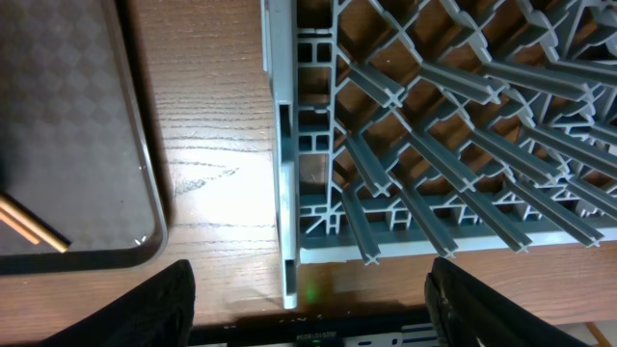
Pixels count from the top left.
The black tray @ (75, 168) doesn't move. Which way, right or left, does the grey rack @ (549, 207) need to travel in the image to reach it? left
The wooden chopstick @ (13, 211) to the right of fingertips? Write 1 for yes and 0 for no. 0
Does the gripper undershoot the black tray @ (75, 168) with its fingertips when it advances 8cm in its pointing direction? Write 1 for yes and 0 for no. 1
